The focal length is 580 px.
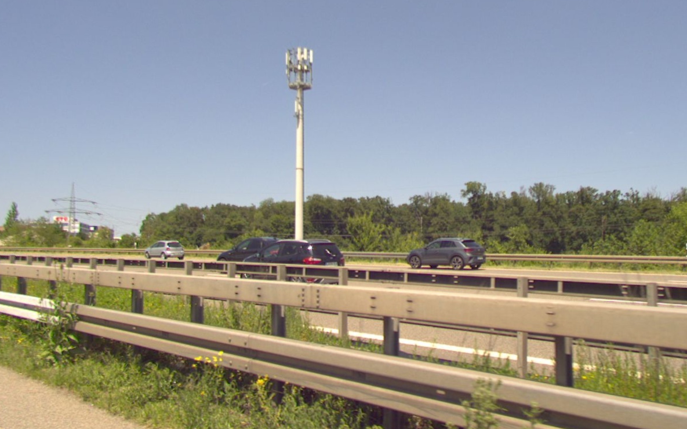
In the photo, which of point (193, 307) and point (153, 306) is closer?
point (193, 307)

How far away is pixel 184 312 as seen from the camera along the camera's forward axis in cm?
978

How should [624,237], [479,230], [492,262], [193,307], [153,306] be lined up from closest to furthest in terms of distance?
[193,307], [153,306], [492,262], [624,237], [479,230]

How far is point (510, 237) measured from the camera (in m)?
34.3

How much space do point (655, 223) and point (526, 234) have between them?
7102 mm

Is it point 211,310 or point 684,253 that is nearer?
point 211,310

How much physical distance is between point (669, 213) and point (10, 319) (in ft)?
104

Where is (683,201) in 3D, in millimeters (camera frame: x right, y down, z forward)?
(18589, -687, 30371)

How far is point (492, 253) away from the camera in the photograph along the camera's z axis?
26198 millimetres

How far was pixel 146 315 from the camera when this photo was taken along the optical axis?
10.1 m

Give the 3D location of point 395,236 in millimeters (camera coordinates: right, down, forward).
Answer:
(3898, 1594, 42473)

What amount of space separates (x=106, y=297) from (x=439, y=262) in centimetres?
2027

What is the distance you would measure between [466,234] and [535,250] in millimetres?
4805

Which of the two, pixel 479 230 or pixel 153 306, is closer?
pixel 153 306

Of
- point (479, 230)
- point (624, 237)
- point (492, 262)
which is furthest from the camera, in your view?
point (479, 230)

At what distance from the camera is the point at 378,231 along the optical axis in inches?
1742

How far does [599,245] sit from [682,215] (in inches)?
189

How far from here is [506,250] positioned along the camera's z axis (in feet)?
85.3

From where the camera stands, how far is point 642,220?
3043cm

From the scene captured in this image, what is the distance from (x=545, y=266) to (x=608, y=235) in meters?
7.45

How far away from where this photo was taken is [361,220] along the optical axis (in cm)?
4392

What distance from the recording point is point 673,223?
30.3 metres

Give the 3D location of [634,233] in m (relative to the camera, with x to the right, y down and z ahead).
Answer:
(16.20, 1.05, 31.02)
